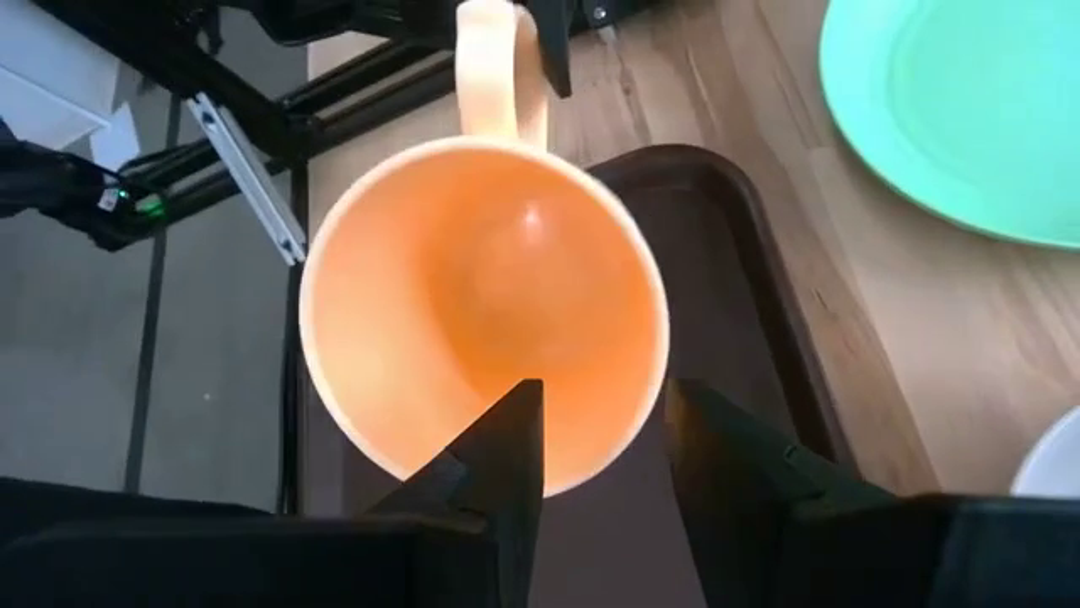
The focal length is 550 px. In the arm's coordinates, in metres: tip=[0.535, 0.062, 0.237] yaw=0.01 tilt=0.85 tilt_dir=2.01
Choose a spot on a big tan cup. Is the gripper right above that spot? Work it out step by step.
Big tan cup: pixel (481, 286)
Where the gripper would land: (637, 417)
Offset right in the image ≈ -0.045 m
Offset up in the image ≈ 0.041 m
Image right, in the arm's axes = (cos(yaw), sin(yaw)) = (cos(0.01), sin(0.01)) = (1.000, 0.010)
Image up, in the arm's axes = (-sin(yaw), cos(yaw)) = (-0.010, 1.000)
Move = offset right · image right + offset up · image up = -0.045 · (1.000, 0.010) + 0.041 · (-0.010, 1.000) = (-0.045, 0.041) m
Goal = tip + move = (0.535, 0.062) + (-0.045, 0.041) = (0.490, 0.103) m
Length of the move = √((-0.045)² + 0.041²) = 0.061 m
Lined up (within 0.02 m)? 0.061 ≥ 0.02, so no
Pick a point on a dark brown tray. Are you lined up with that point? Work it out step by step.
Dark brown tray: pixel (613, 551)
Where the gripper would land: (637, 417)
Offset right in the image ≈ -0.080 m
Offset up in the image ≈ -0.036 m
Image right, in the arm's axes = (cos(yaw), sin(yaw)) = (cos(0.01), sin(0.01)) = (1.000, 0.010)
Image up, in the arm's axes = (-sin(yaw), cos(yaw)) = (-0.010, 1.000)
Move = offset right · image right + offset up · image up = -0.080 · (1.000, 0.010) + (-0.036) · (-0.010, 1.000) = (-0.080, -0.037) m
Goal = tip + move = (0.535, 0.062) + (-0.080, -0.037) = (0.455, 0.025) m
Length of the move = √((-0.080)² + (-0.037)²) = 0.088 m
Lined up (within 0.02 m)? 0.088 ≥ 0.02, so no
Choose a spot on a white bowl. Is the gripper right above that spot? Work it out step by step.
White bowl: pixel (1048, 478)
Where the gripper would land: (637, 417)
Offset right in the image ≈ 0.122 m
Offset up in the image ≈ -0.005 m
Image right, in the arm's axes = (cos(yaw), sin(yaw)) = (cos(0.01), sin(0.01)) = (1.000, 0.010)
Image up, in the arm's axes = (-sin(yaw), cos(yaw)) = (-0.010, 1.000)
Move = offset right · image right + offset up · image up = 0.122 · (1.000, 0.010) + (-0.005) · (-0.010, 1.000) = (0.122, -0.004) m
Goal = tip + move = (0.535, 0.062) + (0.122, -0.004) = (0.657, 0.058) m
Length of the move = √(0.122² + (-0.004)²) = 0.122 m
Lined up (within 0.02 m)? 0.122 ≥ 0.02, so no
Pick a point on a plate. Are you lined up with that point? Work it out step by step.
Plate: pixel (950, 73)
Where the gripper would land: (637, 417)
Offset right in the image ≈ 0.148 m
Offset up in the image ≈ 0.230 m
Image right, in the arm's axes = (cos(yaw), sin(yaw)) = (cos(0.01), sin(0.01)) = (1.000, 0.010)
Image up, in the arm's axes = (-sin(yaw), cos(yaw)) = (-0.010, 1.000)
Move = offset right · image right + offset up · image up = 0.148 · (1.000, 0.010) + 0.230 · (-0.010, 1.000) = (0.146, 0.231) m
Goal = tip + move = (0.535, 0.062) + (0.146, 0.231) = (0.681, 0.293) m
Length of the move = √(0.146² + 0.231²) = 0.273 m
Lined up (within 0.02 m)? 0.273 ≥ 0.02, so no
